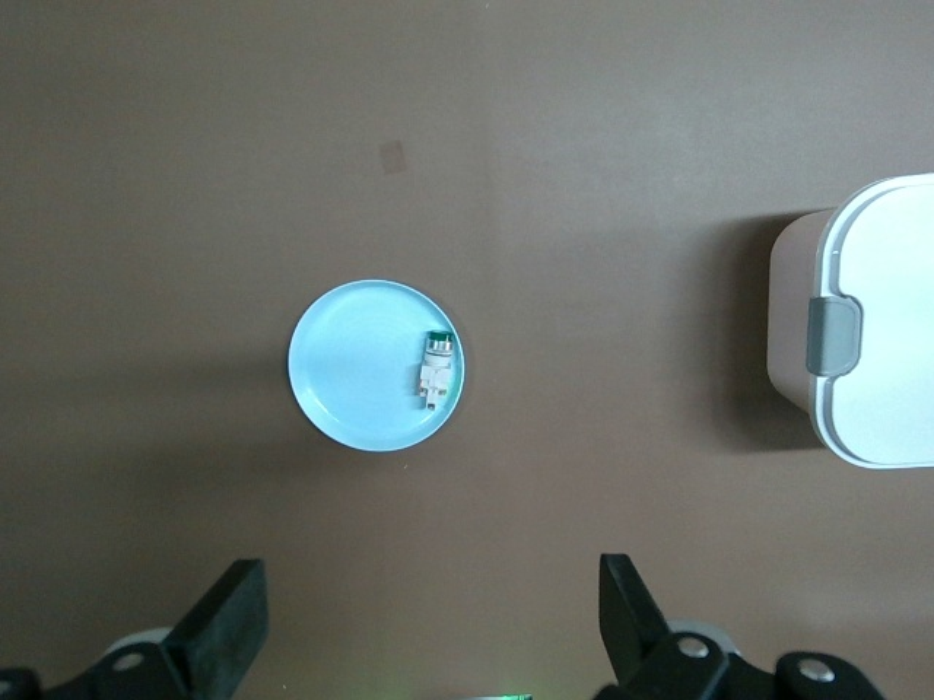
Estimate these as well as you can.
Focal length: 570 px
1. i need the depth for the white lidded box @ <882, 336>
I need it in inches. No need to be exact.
approx. 17 inches
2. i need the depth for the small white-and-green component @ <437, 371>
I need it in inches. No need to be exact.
approx. 23 inches
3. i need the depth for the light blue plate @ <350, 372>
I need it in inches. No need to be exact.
approx. 24 inches
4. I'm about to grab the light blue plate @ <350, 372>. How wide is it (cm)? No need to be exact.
approx. 19 centimetres
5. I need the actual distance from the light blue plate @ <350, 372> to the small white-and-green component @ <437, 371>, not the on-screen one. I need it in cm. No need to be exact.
approx. 10 centimetres
